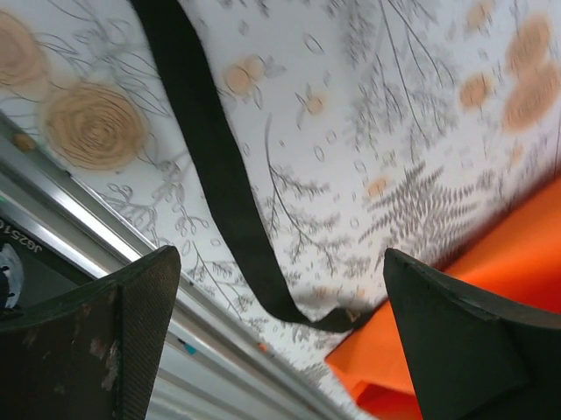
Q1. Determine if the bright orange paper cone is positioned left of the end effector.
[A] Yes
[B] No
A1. B

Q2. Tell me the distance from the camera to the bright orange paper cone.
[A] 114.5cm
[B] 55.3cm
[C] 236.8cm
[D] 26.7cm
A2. D

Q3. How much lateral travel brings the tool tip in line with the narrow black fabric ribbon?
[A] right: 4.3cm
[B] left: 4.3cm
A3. B

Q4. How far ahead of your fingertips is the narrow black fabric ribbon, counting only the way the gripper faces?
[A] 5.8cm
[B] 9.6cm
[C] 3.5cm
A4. A

